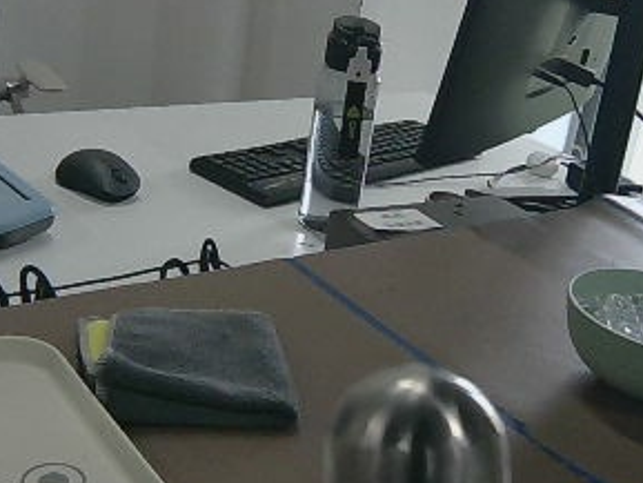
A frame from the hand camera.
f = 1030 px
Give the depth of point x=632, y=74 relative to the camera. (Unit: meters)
1.133 m
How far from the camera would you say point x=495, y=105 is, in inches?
41.9 in
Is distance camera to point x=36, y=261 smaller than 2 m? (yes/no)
yes
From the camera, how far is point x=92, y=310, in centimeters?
71.3 cm
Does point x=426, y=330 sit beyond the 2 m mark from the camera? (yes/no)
no
